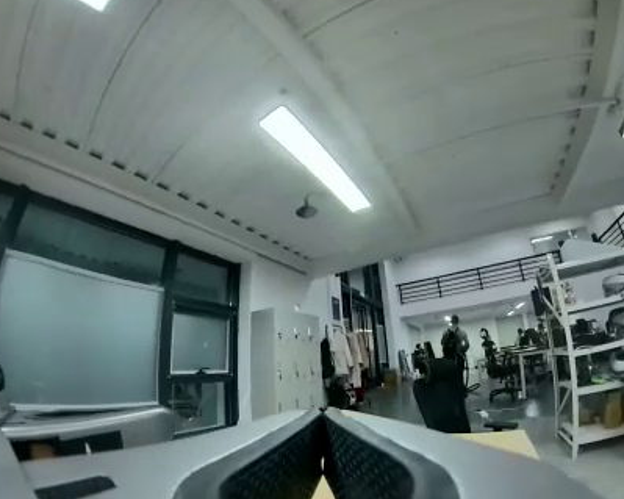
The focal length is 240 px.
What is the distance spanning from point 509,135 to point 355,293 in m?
4.029

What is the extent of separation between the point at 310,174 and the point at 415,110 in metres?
1.023

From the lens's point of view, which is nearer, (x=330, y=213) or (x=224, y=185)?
(x=224, y=185)

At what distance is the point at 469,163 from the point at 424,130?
2.092 feet

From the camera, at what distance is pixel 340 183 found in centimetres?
177.5

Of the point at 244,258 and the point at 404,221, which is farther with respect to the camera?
the point at 244,258

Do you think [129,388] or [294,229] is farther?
[294,229]

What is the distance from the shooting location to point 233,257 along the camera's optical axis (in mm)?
3005

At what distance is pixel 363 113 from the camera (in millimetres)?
1607

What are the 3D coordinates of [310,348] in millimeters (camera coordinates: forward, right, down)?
(2765, -28, 1219)

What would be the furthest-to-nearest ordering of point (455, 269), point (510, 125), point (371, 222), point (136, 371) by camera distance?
1. point (455, 269)
2. point (371, 222)
3. point (136, 371)
4. point (510, 125)

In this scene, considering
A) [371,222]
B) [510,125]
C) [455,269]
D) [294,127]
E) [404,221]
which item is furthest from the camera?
[455,269]

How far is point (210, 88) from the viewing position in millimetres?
1387

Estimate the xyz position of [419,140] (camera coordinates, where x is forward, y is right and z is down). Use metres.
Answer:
(1.776, 0.849, -0.909)

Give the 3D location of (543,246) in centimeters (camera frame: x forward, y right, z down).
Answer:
(378.5, 484.3, -28.7)

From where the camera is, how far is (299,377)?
2436 mm

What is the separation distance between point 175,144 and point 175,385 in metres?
2.245

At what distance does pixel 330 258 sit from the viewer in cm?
373.0

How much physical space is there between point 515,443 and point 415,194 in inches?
90.64

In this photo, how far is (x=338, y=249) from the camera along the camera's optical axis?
3.586 metres

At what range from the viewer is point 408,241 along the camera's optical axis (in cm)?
303.4

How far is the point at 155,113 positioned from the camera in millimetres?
1473

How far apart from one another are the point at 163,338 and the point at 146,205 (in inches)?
50.66
